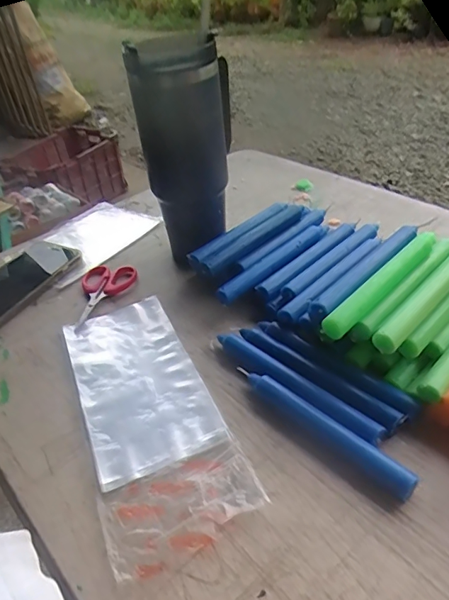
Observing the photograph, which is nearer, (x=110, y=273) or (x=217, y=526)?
(x=217, y=526)

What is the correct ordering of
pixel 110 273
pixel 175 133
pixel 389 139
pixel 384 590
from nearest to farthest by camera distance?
pixel 384 590
pixel 175 133
pixel 110 273
pixel 389 139

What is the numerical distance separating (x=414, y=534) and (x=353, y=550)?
0.04 meters

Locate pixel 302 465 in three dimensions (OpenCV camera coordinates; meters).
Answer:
(0.057, 0.121, 0.345)

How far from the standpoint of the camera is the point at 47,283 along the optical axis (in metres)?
0.54

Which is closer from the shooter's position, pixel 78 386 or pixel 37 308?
pixel 78 386

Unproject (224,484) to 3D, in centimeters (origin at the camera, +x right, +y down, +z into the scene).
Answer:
(0.0, 12.9, 32.9)

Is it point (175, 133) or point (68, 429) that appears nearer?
point (68, 429)

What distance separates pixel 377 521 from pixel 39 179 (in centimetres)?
214.6

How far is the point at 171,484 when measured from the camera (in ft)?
1.10

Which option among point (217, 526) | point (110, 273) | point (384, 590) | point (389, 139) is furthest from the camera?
point (389, 139)

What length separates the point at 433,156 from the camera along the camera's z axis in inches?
93.57

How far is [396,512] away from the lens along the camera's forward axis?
31.3 cm

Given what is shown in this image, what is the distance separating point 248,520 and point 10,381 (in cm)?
25.4

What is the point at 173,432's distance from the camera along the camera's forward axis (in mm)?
368

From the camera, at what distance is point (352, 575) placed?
28.7 centimetres

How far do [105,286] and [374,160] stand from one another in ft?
7.36

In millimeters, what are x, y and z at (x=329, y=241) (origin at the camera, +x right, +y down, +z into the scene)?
(117, -65, 527)

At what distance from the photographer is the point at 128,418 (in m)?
0.38

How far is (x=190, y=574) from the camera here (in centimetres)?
29.5

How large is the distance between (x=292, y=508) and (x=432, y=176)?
2201mm

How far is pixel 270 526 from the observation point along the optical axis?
0.31 meters

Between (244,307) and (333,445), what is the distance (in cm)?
17.5
